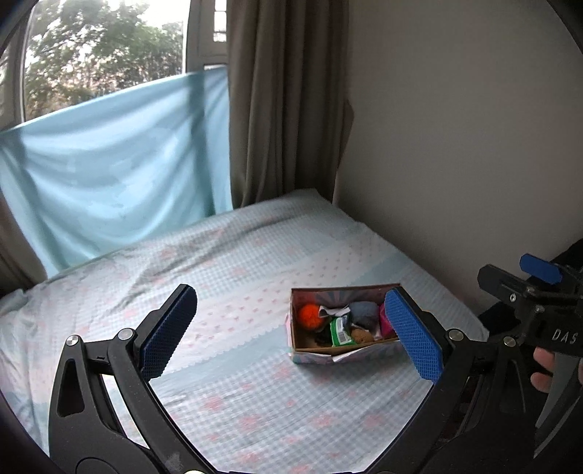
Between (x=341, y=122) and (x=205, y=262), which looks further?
(x=341, y=122)

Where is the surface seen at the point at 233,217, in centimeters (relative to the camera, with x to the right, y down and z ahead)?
(-25.5, -4.2, 94.4)

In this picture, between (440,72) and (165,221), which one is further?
(165,221)

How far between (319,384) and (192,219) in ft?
3.219

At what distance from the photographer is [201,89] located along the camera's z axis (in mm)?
804

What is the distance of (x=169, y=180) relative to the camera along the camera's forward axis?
36.53 inches

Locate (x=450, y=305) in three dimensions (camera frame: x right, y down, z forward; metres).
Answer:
(0.616, 0.305, 0.670)

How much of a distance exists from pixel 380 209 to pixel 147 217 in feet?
3.724

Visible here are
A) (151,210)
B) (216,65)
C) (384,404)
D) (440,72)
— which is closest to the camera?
(384,404)

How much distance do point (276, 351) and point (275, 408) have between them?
169 mm

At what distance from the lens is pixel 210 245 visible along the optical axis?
82.2cm

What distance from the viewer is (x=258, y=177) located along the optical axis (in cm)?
100.1

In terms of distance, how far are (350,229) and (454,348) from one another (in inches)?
39.30

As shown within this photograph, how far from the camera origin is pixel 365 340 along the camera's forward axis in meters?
0.522

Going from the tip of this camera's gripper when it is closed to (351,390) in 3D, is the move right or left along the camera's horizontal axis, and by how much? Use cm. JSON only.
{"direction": "right", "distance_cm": 15.4}

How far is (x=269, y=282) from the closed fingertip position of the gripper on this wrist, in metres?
0.651

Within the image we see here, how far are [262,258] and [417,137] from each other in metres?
0.780

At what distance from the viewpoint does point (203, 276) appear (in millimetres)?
741

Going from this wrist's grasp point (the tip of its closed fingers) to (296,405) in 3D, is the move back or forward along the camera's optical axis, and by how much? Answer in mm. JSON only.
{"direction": "forward", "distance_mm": 287}

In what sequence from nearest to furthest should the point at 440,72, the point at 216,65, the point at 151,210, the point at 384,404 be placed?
the point at 384,404
the point at 440,72
the point at 216,65
the point at 151,210

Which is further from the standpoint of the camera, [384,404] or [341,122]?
[341,122]

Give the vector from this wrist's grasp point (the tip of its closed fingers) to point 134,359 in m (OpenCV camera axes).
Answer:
(-0.056, 0.013, -0.076)

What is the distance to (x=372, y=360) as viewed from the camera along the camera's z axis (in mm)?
521

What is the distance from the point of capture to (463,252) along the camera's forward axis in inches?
26.83

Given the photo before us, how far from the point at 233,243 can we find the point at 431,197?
81.6 centimetres

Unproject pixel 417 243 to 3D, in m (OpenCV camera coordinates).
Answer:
(0.551, 0.074, 0.868)

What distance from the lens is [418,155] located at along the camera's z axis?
29.94 inches
